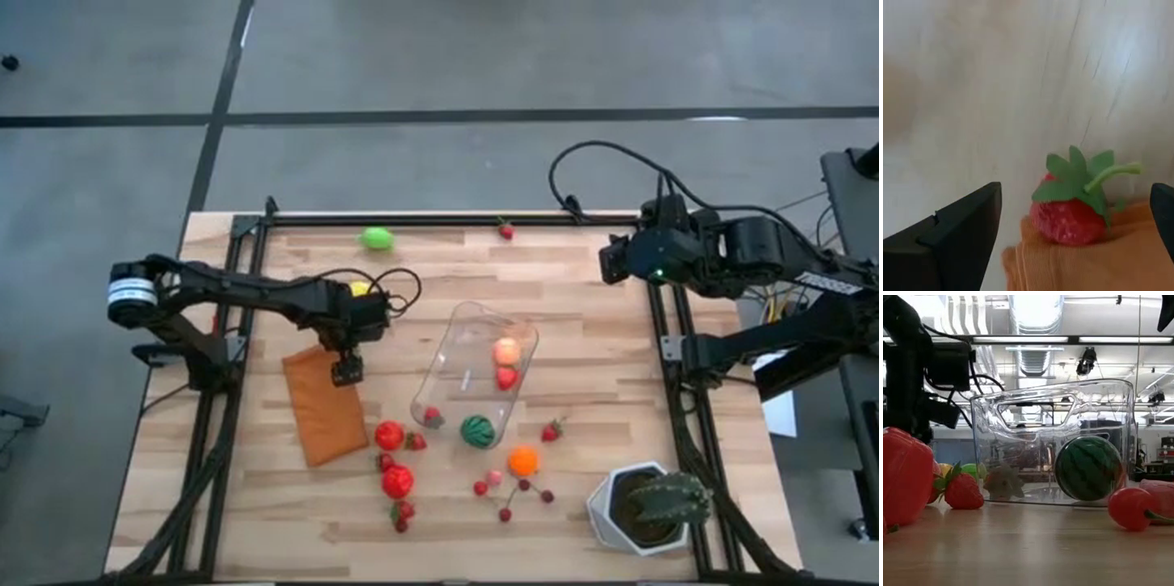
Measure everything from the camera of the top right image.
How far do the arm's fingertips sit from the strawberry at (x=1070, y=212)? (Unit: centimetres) 1.4 cm from the fingertips.
